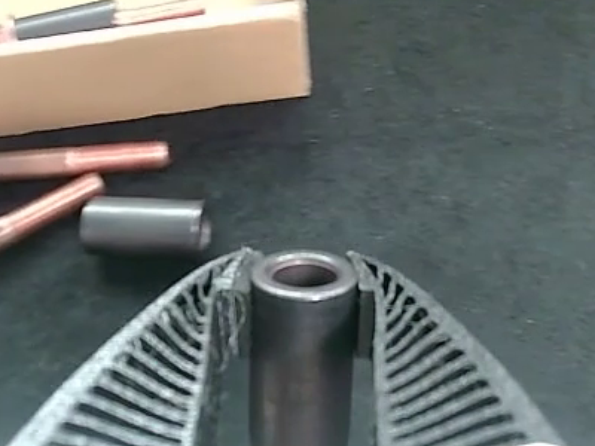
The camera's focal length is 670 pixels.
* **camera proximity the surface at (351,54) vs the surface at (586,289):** the surface at (586,289)
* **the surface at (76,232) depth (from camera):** 22.1 cm
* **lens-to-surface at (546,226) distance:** 20.8 cm
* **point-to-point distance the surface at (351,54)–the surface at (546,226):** 9.6 cm
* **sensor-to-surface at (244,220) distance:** 21.8 cm
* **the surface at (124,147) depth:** 22.8 cm
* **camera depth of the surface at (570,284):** 19.8 cm
